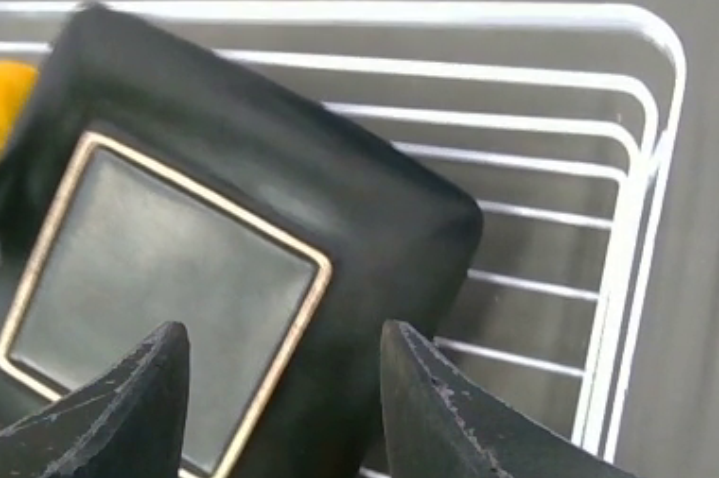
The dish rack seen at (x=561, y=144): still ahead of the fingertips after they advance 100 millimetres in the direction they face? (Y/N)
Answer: Y.
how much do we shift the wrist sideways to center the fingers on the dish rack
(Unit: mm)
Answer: Right: 117 millimetres.
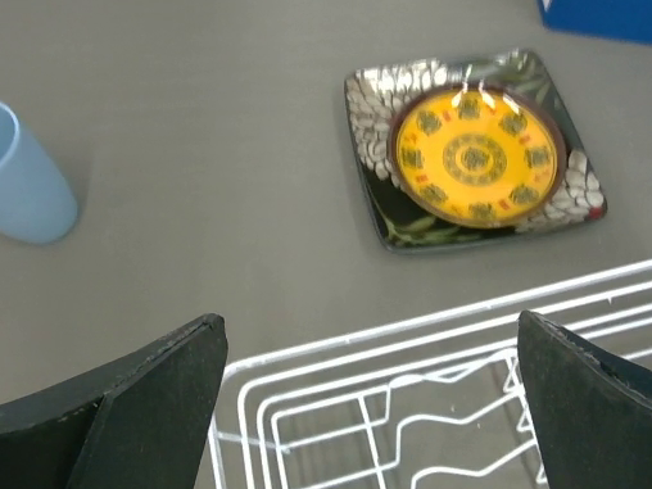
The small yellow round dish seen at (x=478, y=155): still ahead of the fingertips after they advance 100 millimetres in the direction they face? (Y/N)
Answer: Y.
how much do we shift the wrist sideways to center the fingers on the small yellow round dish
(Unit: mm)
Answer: Right: 95 millimetres.
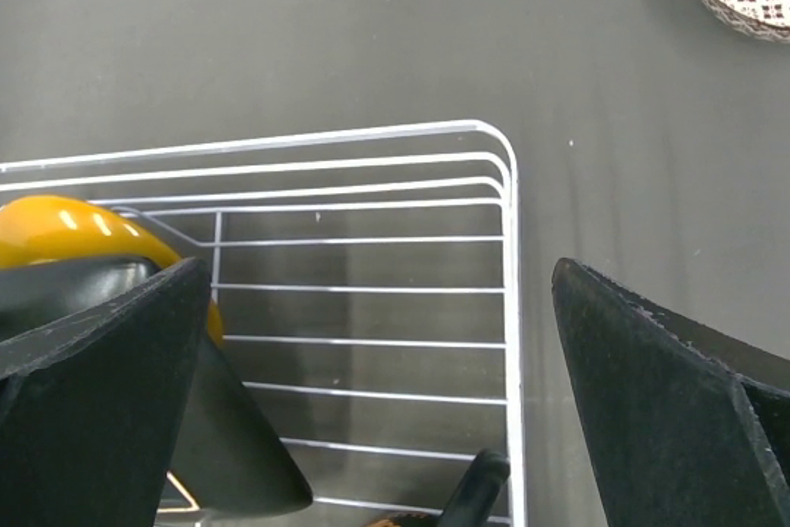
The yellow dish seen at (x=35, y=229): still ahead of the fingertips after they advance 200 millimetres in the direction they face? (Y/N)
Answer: N.
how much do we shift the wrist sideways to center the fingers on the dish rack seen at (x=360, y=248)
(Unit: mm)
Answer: Left: 18 millimetres.
